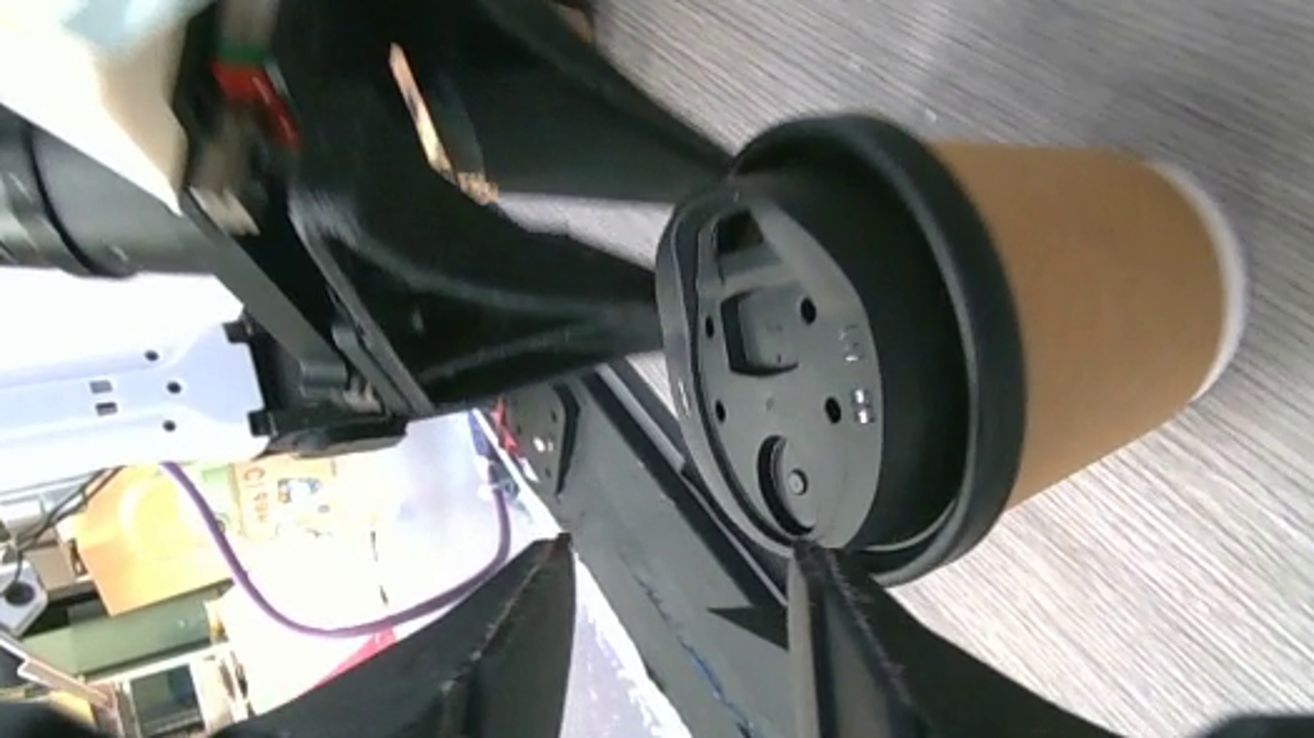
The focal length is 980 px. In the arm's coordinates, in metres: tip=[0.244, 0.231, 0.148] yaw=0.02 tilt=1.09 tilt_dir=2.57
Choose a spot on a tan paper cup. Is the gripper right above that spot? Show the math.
Tan paper cup: pixel (1117, 253)
Going straight down, the gripper lands at: (846, 514)
Offset right in the image ≈ 0.009 m
Offset up in the image ≈ 0.041 m
Image right, in the arm's axes = (cos(yaw), sin(yaw)) = (cos(0.02), sin(0.02)) = (1.000, 0.020)
Image up, in the arm's axes = (-sin(yaw), cos(yaw)) = (-0.020, 1.000)
Move = offset right * image right + offset up * image up = 0.009 * (1.000, 0.020) + 0.041 * (-0.020, 1.000) = (0.008, 0.041) m
New position = tip + move = (0.244, 0.231) + (0.008, 0.041) = (0.252, 0.272) m
Length of the move = sqrt(0.008^2 + 0.041^2) = 0.042 m
Lined up (within 0.02 m)? 0.042 >= 0.02, so no
